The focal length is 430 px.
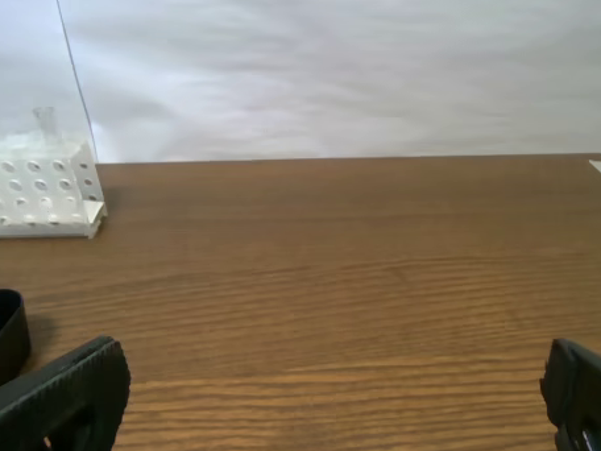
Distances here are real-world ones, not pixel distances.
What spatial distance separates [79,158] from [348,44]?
0.34 metres

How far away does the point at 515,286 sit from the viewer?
1.250 ft

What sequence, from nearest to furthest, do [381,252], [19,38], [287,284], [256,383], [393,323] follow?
[256,383] < [393,323] < [287,284] < [381,252] < [19,38]

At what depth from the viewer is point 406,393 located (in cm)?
28.6

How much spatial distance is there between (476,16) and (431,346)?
44.6cm

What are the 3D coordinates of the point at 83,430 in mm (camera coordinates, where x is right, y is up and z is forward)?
(-42, -40, 86)

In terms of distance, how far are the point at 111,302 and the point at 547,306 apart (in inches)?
14.68

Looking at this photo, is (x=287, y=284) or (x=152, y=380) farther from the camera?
(x=287, y=284)

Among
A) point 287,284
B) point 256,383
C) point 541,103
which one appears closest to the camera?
point 256,383

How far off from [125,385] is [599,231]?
524 millimetres

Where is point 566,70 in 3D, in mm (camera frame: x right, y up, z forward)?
(383, 224, 590)

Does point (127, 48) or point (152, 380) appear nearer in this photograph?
point (152, 380)

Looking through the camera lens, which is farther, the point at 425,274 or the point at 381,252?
the point at 381,252

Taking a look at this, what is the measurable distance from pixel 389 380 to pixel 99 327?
22.5 cm

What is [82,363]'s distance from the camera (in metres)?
0.09

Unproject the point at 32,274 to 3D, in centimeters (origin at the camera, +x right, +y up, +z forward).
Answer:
(-23.8, -4.4, 40.2)

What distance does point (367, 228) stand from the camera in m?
0.47

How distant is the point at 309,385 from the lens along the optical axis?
0.969 ft

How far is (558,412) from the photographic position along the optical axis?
8.3 centimetres

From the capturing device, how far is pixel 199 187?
1.797 feet

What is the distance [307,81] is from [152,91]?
19.9cm

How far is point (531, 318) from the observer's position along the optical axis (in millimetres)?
346

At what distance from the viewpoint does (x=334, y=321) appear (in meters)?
0.35
